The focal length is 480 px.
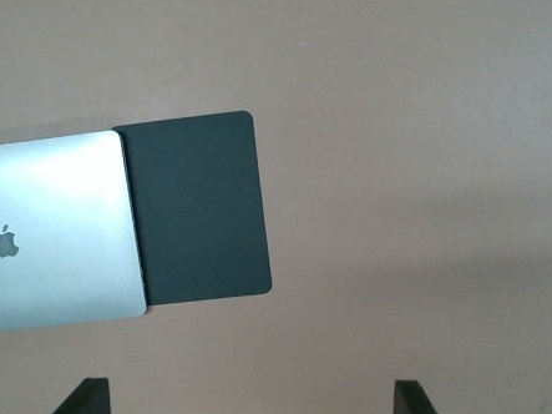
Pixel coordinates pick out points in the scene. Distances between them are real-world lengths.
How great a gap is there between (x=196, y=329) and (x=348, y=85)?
0.327m

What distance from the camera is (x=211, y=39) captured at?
53.2cm

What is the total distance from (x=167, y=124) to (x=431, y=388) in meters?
0.432

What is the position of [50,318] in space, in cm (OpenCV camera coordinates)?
(-26.2, 13.0, 55.8)

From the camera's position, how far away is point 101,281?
551 mm

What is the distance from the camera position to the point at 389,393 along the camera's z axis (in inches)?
22.15

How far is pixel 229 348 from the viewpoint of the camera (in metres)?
0.563

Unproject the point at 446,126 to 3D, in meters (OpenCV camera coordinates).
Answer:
(0.189, -0.088, 0.533)

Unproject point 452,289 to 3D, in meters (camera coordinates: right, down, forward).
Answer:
(0.204, 0.095, 0.549)

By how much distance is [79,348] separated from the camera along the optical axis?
56.9 centimetres

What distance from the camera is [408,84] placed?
530mm

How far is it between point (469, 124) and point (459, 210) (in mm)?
96

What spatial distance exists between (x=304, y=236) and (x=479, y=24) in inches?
11.73

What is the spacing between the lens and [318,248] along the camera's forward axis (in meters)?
0.549

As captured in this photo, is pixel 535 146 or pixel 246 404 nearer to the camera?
pixel 535 146

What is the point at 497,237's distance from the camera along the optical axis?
542mm

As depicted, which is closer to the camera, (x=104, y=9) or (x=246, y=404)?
(x=104, y=9)

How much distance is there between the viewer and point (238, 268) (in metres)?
0.553

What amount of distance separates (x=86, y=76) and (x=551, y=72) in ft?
1.675

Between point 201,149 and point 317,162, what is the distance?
0.130 m
